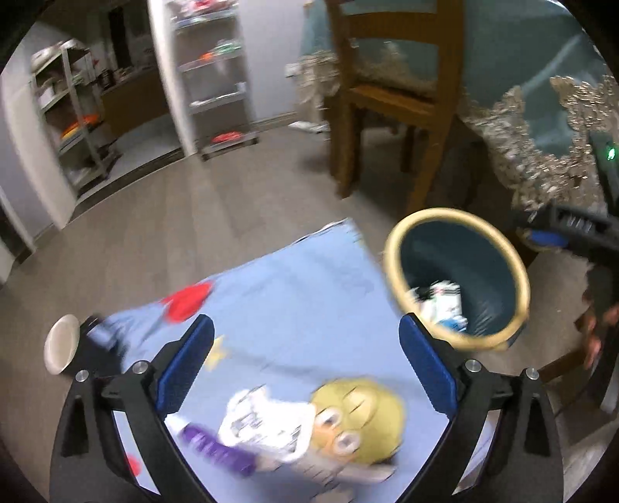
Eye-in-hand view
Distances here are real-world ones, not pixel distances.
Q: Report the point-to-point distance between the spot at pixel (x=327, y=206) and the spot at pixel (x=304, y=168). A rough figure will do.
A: 30 cm
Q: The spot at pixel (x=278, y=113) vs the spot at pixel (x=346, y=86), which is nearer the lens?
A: the spot at pixel (x=346, y=86)
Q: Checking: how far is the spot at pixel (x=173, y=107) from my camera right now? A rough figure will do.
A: 101 cm
